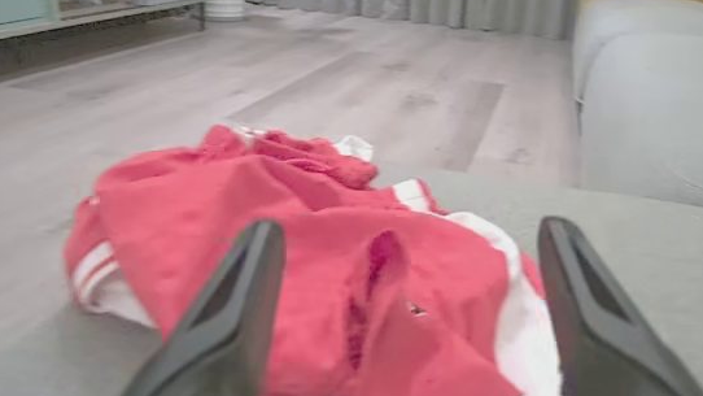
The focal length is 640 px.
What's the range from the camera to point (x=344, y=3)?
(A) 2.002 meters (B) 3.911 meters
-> B
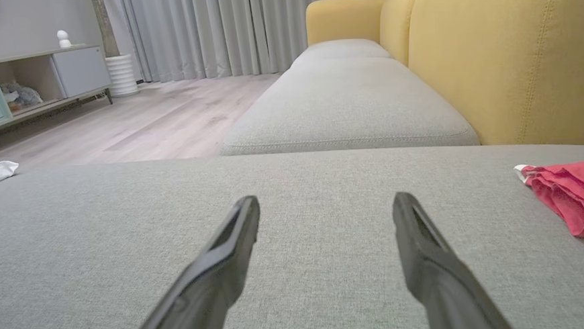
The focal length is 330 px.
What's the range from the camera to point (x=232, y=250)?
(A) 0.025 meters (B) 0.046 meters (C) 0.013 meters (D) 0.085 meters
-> D
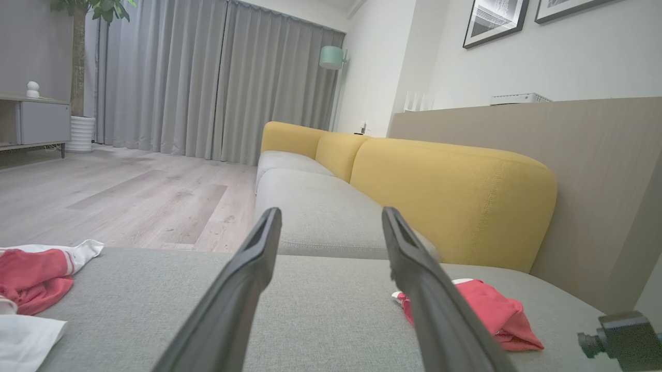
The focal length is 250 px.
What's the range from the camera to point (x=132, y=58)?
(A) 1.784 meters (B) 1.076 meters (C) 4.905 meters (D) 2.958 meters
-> D
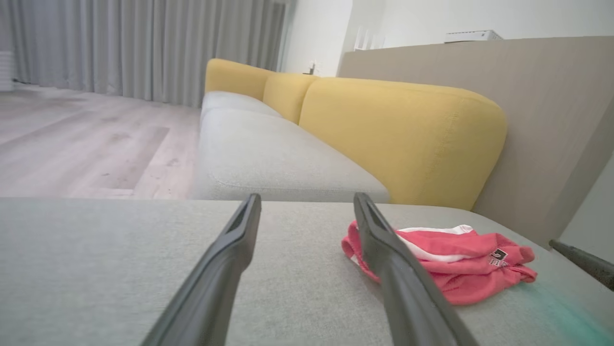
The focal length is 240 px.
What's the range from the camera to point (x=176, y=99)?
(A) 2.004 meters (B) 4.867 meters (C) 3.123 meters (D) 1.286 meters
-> C
